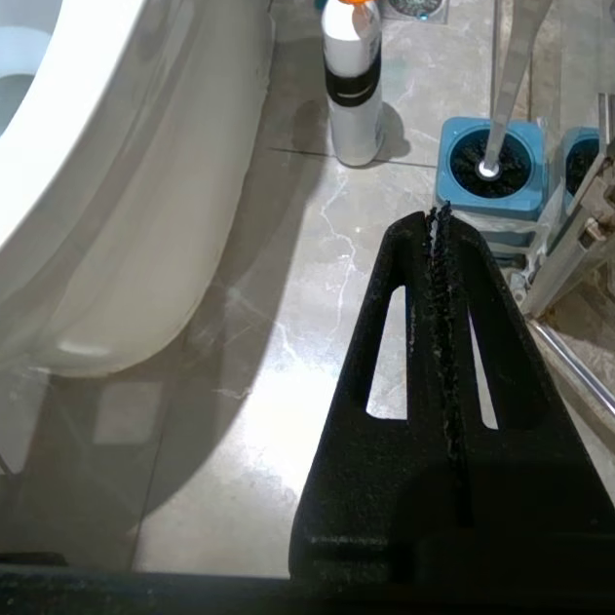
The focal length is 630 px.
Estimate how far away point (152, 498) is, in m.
0.657
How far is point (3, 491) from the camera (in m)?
0.665
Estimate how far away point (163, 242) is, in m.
0.598
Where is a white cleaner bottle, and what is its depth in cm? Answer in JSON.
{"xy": [350, 14], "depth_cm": 59.9}
